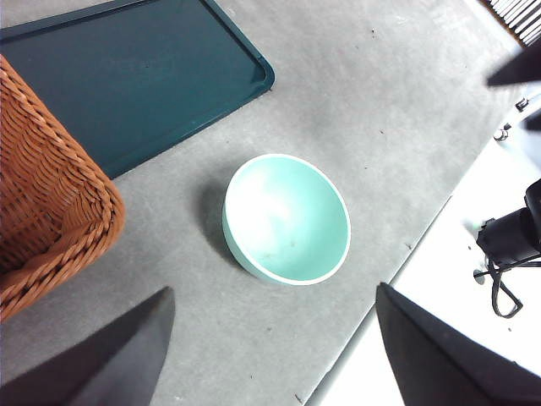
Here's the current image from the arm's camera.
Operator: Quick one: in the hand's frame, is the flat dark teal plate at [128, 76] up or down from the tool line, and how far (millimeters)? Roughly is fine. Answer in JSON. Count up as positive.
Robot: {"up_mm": 55}
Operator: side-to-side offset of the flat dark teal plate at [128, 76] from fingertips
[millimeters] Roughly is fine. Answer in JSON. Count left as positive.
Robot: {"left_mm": 146}
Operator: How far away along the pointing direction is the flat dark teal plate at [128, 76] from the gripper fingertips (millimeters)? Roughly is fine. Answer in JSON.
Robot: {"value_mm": 289}
